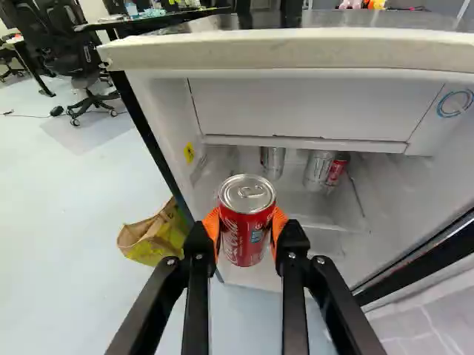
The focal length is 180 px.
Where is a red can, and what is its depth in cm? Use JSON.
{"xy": [247, 195], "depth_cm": 16.8}
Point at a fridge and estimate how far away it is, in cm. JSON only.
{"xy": [235, 92], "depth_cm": 23.9}
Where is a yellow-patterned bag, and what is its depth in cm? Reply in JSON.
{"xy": [147, 240], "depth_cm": 64.4}
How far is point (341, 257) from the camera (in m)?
0.567
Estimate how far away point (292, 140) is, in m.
0.288
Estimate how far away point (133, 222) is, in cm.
97.0
